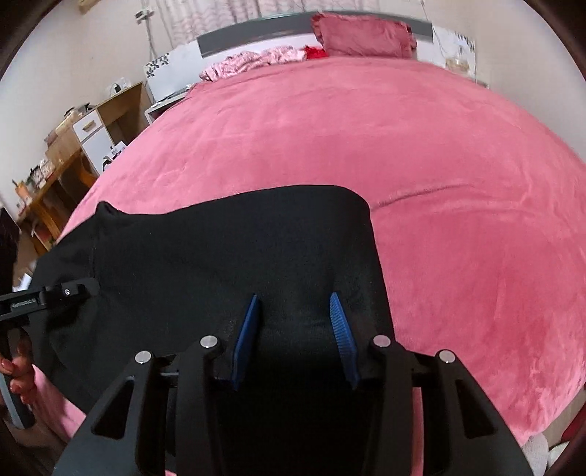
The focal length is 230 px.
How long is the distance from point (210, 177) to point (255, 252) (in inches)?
6.02

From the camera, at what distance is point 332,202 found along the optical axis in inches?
5.43

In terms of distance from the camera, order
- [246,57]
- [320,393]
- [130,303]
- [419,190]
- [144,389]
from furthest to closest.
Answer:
[246,57] > [419,190] > [130,303] > [320,393] > [144,389]

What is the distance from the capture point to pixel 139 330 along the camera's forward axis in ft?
0.422

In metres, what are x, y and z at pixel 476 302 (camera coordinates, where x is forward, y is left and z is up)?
(0.107, -0.121, -0.038)

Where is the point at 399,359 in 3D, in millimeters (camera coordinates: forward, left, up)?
(63, -36, -39)

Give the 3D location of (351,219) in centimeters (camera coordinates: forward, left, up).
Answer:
(13.4, -3.6, 1.6)

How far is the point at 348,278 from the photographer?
0.119m

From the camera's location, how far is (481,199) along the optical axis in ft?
0.502

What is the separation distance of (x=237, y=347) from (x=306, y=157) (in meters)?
0.201

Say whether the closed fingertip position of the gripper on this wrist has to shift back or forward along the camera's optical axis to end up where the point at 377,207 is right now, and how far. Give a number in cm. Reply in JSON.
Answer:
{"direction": "forward", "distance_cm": 4.1}

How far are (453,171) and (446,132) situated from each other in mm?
107

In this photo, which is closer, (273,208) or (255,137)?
(273,208)

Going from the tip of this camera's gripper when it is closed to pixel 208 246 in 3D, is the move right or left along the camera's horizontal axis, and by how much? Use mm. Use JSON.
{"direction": "left", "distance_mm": 57}

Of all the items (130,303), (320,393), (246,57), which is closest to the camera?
(320,393)

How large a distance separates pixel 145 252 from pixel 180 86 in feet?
6.321

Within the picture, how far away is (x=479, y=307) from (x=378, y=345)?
0.098 metres

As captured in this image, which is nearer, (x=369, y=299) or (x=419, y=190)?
(x=369, y=299)

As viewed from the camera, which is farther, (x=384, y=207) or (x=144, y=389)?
(x=384, y=207)

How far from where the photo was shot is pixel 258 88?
515 mm

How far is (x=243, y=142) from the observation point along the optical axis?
273mm

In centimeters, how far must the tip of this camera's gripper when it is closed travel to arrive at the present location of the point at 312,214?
5.7

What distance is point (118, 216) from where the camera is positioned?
20.3 cm

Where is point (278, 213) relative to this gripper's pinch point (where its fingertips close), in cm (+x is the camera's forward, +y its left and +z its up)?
(1.2, 1.0, 5.7)

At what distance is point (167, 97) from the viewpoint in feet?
4.292

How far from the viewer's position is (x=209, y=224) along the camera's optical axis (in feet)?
0.496

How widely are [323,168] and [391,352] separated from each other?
0.181 metres
